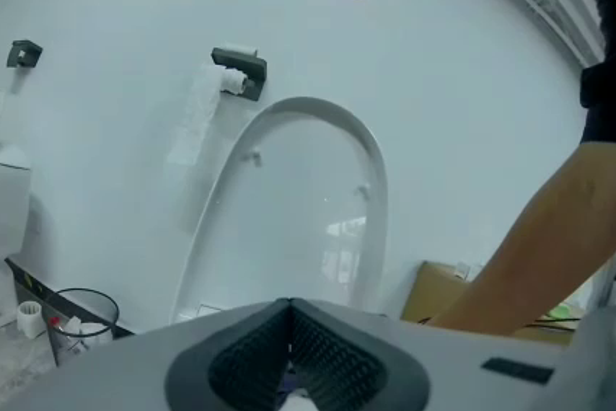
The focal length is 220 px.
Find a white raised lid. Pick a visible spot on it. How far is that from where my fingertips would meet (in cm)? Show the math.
Where the fingertips would meet: pixel (300, 291), depth: about 11.0 cm
White raised lid: pixel (308, 189), depth: about 45.8 cm
Ahead = object depth - fingertip depth = 45.8 - 11.0 = 34.8 cm
Right of the fingertips: about 4.0 cm
Down from the fingertips: about -5.6 cm
Straight-line distance = sqrt(ahead^2 + right^2 + down^2) = sqrt(34.8^2 + 4.0^2 + (-5.6)^2) = 35.5 cm
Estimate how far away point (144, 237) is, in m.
0.628
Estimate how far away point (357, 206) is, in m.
0.473
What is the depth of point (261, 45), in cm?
65.4
